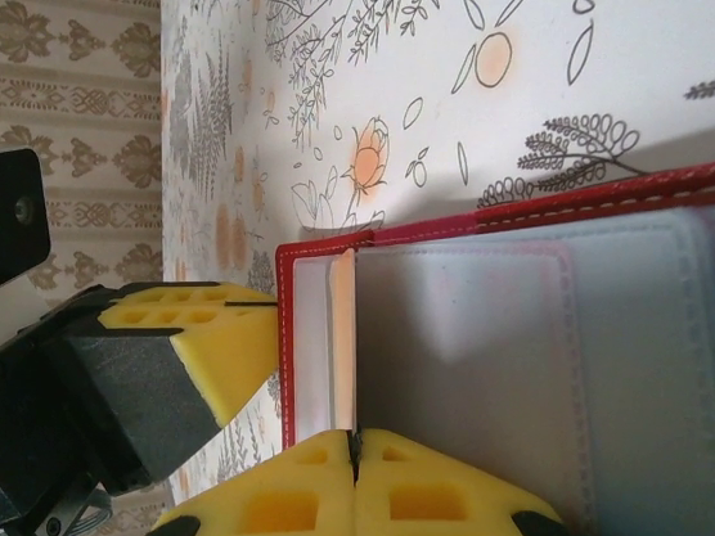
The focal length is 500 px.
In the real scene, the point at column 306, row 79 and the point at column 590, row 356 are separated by 132 millimeters, point to point.
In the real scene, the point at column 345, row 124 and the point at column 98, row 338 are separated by 99 millimeters, point to point.
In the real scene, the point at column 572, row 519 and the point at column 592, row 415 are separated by 16 millimeters, point to point.
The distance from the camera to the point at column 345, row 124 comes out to 141 millimeters.
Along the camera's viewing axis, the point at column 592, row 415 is 69 millimeters out.
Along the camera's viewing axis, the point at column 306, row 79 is 166 millimeters out.
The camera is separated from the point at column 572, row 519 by 72 millimeters.
